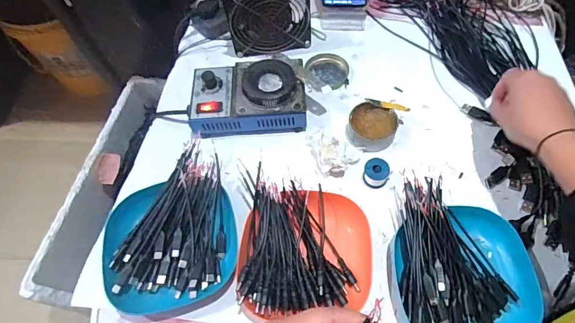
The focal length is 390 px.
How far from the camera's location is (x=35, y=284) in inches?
29.85

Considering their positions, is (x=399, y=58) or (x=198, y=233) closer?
(x=198, y=233)

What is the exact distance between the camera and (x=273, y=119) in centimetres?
50.5

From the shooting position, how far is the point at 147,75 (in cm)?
99.1

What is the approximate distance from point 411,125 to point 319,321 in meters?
0.324

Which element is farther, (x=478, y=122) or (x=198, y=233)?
(x=478, y=122)

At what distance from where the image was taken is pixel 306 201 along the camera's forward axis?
439mm

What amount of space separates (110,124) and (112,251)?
0.571 m

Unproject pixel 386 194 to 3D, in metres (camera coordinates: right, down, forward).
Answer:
(0.123, 0.040, 0.467)

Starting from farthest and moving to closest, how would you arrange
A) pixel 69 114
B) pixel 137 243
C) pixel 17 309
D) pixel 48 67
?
pixel 69 114
pixel 48 67
pixel 17 309
pixel 137 243

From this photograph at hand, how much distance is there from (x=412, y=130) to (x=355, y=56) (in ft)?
0.509

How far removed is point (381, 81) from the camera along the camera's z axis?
1.821ft

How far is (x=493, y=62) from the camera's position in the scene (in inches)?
21.35

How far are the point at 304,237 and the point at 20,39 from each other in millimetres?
1130

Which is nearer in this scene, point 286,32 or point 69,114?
point 286,32

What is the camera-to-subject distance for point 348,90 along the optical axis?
0.553 m

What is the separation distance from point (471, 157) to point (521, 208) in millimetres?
83

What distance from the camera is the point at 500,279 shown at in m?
0.393

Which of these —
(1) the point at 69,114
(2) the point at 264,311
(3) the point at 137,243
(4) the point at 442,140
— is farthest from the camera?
(1) the point at 69,114

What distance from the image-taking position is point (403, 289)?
386 mm

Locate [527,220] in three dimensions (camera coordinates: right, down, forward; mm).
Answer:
(277, 68, 426)

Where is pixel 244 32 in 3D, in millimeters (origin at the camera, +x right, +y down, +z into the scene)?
(-62, -189, 563)

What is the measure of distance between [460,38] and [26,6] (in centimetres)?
111.6
